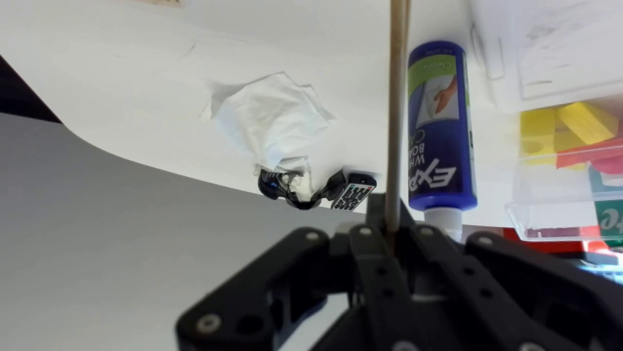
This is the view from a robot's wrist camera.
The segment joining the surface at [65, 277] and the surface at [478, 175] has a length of ninety inches.
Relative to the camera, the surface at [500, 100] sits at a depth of fourteen inches.
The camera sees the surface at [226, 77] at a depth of fifteen inches.
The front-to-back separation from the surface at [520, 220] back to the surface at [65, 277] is sixty-three inches.
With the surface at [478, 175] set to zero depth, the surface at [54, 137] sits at sixty-five inches.
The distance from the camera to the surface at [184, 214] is ninety-one inches.
